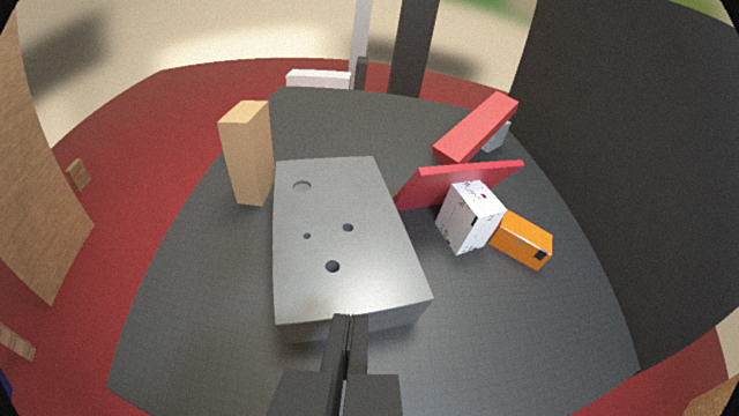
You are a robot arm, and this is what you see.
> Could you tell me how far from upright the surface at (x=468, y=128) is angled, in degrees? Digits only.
66
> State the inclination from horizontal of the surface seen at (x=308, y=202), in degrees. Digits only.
0
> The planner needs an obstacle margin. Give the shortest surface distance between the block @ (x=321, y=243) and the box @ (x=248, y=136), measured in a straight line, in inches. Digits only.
0.7
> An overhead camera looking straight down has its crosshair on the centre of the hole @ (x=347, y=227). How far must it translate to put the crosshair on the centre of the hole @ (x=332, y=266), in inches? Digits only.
1.9
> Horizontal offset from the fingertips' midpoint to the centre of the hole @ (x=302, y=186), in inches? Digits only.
7.5
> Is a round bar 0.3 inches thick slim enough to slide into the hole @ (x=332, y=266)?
Yes.
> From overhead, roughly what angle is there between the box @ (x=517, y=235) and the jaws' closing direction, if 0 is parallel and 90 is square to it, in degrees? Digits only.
32
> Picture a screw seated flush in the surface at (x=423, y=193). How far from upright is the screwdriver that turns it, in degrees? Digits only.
65
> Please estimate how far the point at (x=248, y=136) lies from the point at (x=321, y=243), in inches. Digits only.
5.9
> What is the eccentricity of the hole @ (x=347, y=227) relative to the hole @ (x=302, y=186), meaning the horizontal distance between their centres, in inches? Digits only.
3.2
